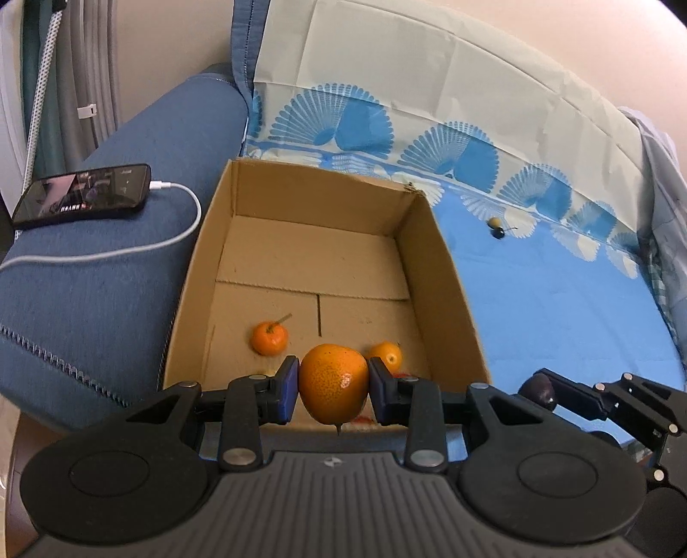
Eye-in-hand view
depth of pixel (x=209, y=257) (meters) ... 0.336
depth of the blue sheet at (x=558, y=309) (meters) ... 0.555
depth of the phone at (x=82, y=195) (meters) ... 0.234
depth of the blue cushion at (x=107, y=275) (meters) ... 0.224
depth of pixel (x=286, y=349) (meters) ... 0.358
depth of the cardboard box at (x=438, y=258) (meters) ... 0.391
